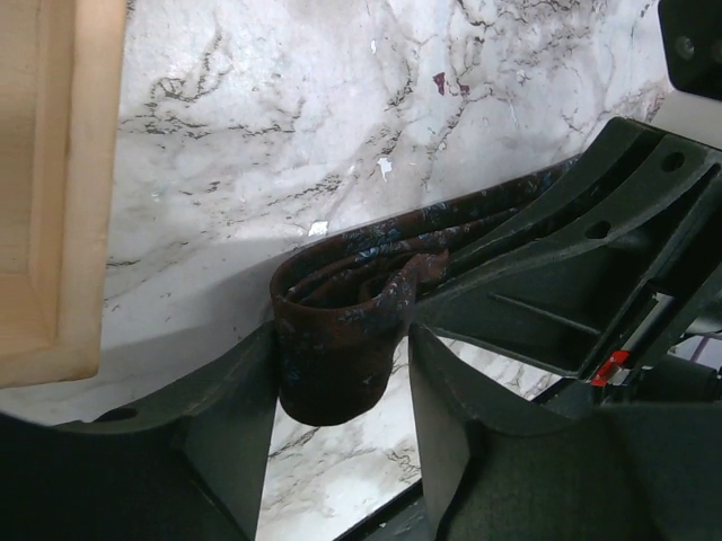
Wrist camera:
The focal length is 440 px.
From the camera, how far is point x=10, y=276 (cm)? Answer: 10.4 centimeters.
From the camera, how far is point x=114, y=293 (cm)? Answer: 12.5 centimeters.
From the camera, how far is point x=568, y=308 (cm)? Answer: 18.2 centimeters.
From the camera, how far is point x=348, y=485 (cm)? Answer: 21.2 centimeters.
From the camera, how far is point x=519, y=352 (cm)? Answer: 19.0 centimeters.
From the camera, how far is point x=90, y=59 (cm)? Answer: 6.6 centimeters.
